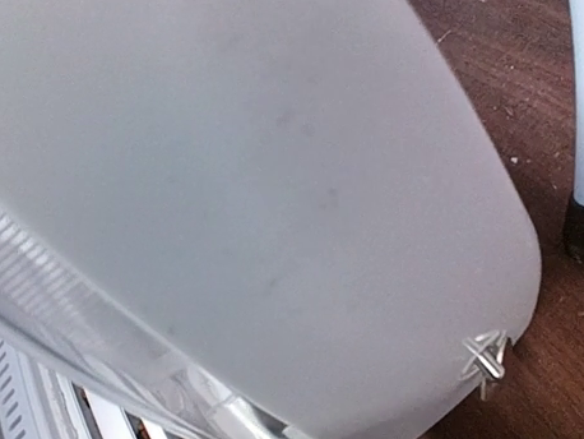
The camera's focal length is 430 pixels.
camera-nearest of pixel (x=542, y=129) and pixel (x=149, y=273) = pixel (x=149, y=273)
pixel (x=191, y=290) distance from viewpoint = 7 centimetres
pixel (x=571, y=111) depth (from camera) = 17 centimetres
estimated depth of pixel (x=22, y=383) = 23 centimetres
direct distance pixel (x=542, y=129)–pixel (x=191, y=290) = 18 centimetres
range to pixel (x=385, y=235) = 8 centimetres
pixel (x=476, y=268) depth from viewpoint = 9 centimetres
